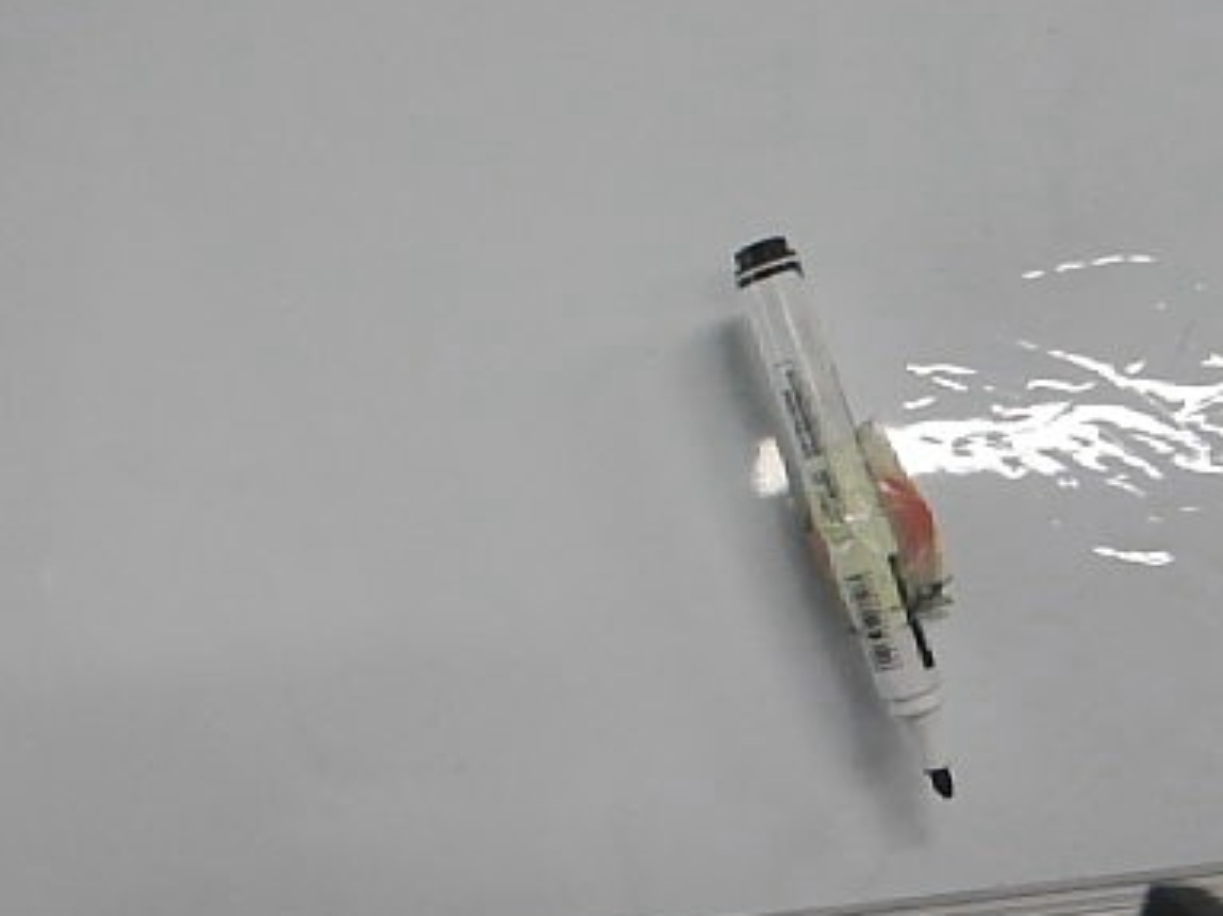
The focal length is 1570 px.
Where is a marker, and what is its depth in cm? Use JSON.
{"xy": [870, 518], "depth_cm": 36.2}
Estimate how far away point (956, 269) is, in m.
0.387
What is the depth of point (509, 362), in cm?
39.6
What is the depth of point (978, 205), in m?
0.387
